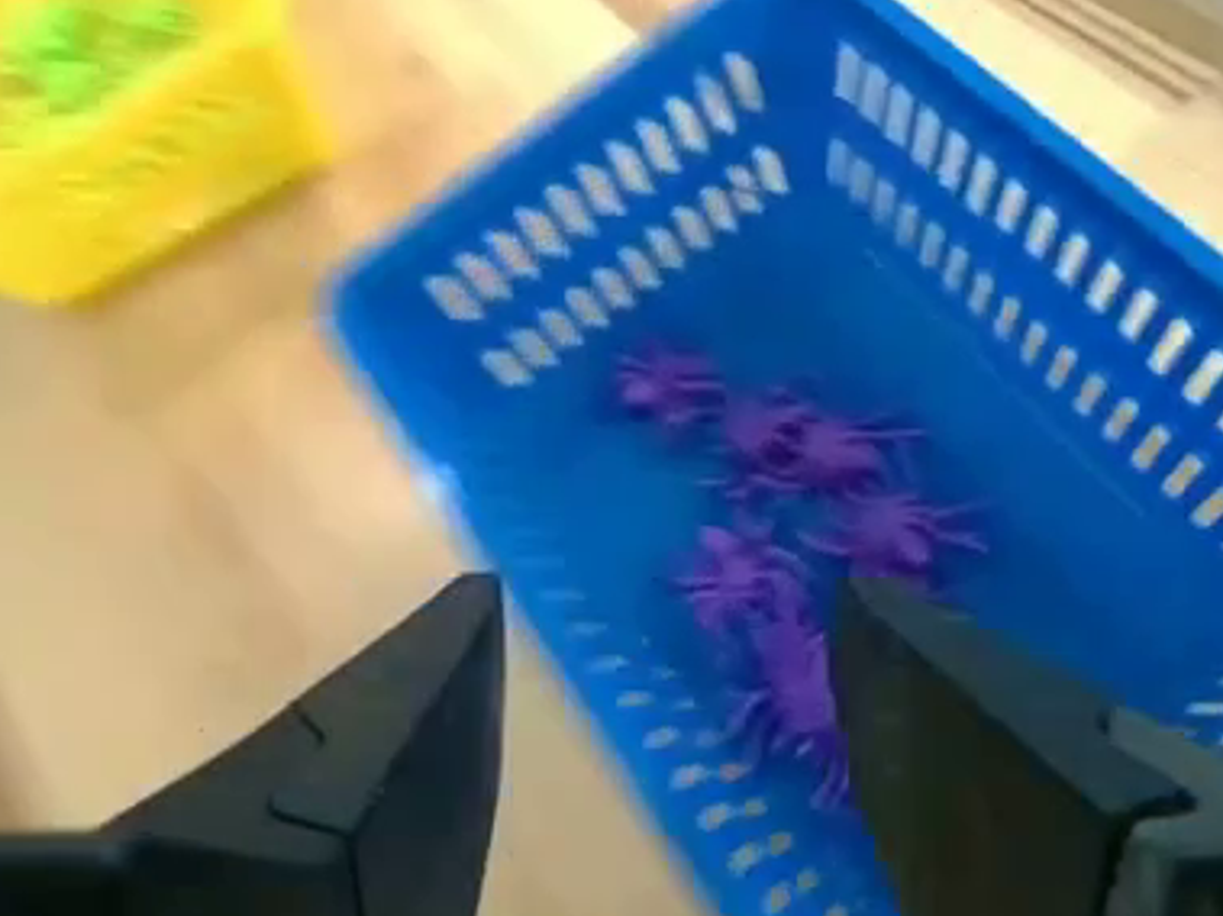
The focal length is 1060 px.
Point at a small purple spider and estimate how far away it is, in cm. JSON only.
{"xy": [669, 385], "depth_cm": 22.9}
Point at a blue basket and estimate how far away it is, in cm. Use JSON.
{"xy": [798, 204], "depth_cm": 23.0}
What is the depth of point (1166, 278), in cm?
15.9
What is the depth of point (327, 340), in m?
0.26
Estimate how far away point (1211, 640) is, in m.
0.18
